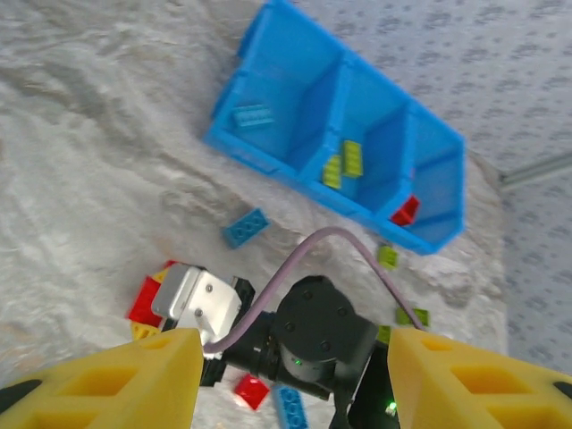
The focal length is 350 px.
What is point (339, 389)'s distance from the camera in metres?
0.263

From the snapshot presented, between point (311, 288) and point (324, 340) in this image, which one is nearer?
point (324, 340)

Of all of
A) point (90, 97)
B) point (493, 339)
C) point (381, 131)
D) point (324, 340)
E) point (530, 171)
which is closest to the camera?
point (324, 340)

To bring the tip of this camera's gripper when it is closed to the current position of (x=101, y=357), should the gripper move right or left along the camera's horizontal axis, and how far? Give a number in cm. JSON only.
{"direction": "left", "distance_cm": 4.0}

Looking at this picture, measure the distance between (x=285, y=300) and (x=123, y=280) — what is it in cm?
25.3

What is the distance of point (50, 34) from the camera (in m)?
0.437

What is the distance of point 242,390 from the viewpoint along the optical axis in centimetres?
43.8

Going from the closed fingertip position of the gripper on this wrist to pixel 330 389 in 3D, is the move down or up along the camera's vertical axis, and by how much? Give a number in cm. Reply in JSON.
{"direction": "down", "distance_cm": 9.9}

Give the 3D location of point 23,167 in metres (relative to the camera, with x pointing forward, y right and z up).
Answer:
(0.387, -0.298, 0.053)

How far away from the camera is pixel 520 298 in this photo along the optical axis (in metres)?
0.875

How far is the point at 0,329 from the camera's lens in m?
0.344

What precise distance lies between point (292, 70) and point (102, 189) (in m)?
0.372

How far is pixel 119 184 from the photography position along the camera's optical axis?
436 mm

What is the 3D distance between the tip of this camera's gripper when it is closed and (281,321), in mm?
154

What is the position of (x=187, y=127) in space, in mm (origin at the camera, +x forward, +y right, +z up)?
(505, -149, 127)

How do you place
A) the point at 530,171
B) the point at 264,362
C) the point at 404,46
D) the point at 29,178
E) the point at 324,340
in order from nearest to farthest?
the point at 324,340 < the point at 264,362 < the point at 29,178 < the point at 404,46 < the point at 530,171

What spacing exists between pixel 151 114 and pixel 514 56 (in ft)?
2.256

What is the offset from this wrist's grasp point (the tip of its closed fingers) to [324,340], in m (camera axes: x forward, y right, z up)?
(0.140, 0.022, -0.048)

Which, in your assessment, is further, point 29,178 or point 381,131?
point 381,131

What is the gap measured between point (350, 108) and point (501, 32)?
31.1 centimetres

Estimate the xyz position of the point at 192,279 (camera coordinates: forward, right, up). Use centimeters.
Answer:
(26.4, -7.4, -4.8)

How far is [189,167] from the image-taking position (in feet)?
1.613

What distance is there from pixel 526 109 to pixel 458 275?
0.414m

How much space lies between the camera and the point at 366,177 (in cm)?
63.9

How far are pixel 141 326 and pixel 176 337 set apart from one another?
28.6 cm

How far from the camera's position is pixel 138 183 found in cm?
45.0

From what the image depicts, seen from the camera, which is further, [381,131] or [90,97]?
[381,131]
